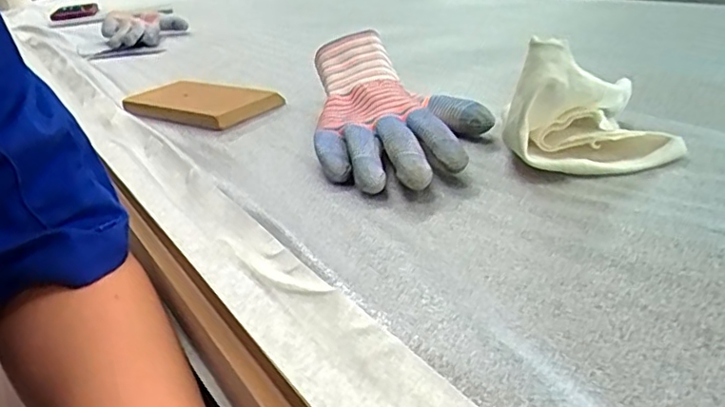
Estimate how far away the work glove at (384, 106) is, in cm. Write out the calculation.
Endpoints: (317, 120), (495, 120)
Real span: about 12.7 cm
Span in the image = 495 - 317 = 178 px
Focal length: about 580 px
Depth = focal length * real span / span in the image = 580 * 12.7 / 178 = 41.4 cm
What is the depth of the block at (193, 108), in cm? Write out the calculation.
Endpoints: (125, 97), (265, 113)
Real span: about 12.8 cm
Span in the image = sqrt((265 - 125)^2 + (113 - 97)^2) = 141 px
Depth = focal length * real span / span in the image = 580 * 12.8 / 141 = 52.7 cm
